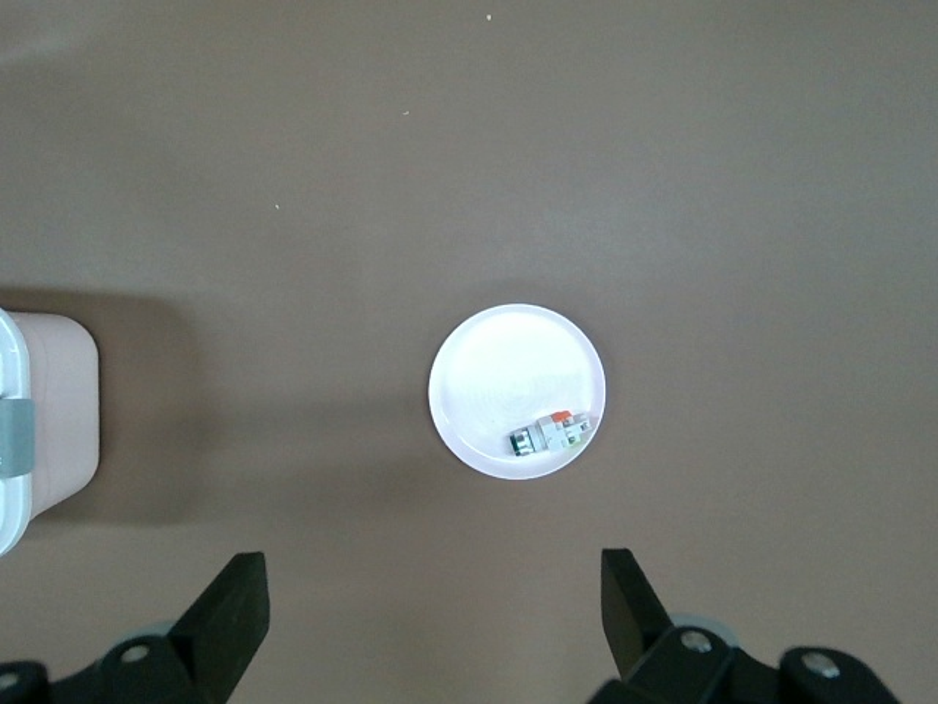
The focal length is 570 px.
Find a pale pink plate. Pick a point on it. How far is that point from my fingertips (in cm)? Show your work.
Where the fingertips would meet: at (435, 561), depth ≈ 16.4 cm
Pale pink plate: at (506, 374), depth ≈ 60.3 cm
Ahead = object depth - fingertip depth = 60.3 - 16.4 = 43.9 cm
Right of the fingertips ≈ 4.7 cm
Down from the fingertips ≈ -3.8 cm
Straight-line distance = sqrt(ahead^2 + right^2 + down^2) = sqrt(43.9^2 + 4.7^2 + (-3.8)^2) = 44.3 cm
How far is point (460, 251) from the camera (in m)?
0.599
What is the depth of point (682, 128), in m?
0.585
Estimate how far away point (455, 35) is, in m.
0.582
